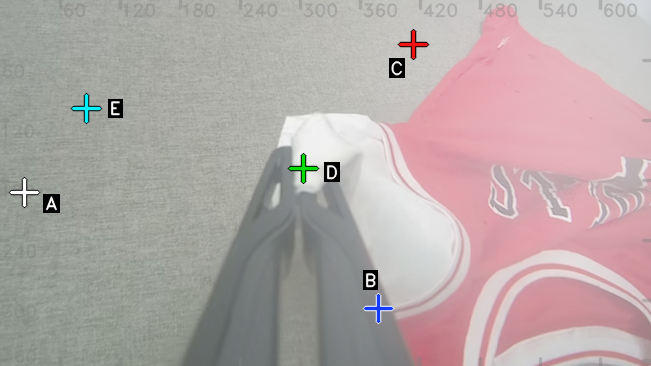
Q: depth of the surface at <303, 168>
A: ~9.0 centimeters
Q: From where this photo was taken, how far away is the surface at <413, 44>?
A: ~33.3 centimeters
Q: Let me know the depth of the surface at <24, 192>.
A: ~18.9 centimeters
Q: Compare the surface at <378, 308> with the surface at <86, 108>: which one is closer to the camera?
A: The surface at <378, 308>
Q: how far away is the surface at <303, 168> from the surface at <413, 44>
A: ~28.3 centimeters
